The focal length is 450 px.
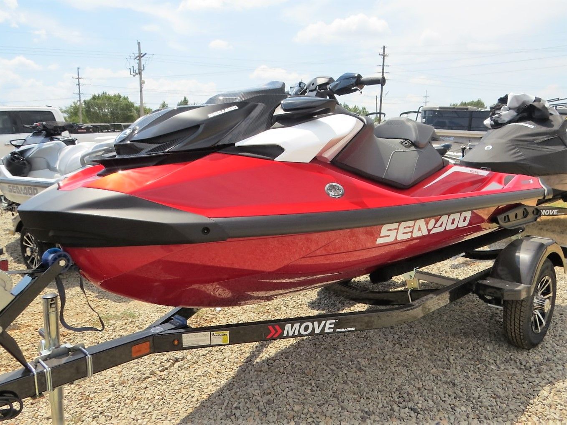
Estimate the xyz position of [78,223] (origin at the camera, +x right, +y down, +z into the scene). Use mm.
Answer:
(-734, 39, 1596)

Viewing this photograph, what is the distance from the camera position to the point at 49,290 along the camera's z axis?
3888 mm

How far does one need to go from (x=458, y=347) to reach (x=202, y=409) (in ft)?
5.43

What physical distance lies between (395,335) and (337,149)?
1.53 meters

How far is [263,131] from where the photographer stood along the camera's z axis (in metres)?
1.97

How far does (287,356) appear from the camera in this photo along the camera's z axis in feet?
8.93

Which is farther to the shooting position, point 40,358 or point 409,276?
point 409,276

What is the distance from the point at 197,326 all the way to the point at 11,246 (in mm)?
3591

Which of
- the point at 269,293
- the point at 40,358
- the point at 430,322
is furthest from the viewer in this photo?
the point at 430,322

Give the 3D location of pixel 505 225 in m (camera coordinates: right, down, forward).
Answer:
(1.49, 0.09, 2.99)

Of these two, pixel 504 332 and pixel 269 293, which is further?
pixel 504 332

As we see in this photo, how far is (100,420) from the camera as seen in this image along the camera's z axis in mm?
2119

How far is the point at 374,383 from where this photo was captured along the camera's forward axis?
245cm

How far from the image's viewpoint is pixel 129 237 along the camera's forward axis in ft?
5.28

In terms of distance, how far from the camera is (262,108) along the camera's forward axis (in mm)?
2016

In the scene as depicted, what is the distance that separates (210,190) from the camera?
68.3 inches

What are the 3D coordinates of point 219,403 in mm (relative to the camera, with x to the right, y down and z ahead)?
(-322, 966, 2254)

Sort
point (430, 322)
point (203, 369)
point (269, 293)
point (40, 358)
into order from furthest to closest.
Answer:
1. point (430, 322)
2. point (203, 369)
3. point (269, 293)
4. point (40, 358)

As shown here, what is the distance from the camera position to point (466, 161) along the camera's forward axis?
444 cm

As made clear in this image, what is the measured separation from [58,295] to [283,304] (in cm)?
196

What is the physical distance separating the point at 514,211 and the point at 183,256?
2.36 m

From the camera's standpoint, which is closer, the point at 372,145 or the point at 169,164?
the point at 169,164

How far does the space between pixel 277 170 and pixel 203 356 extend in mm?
1400
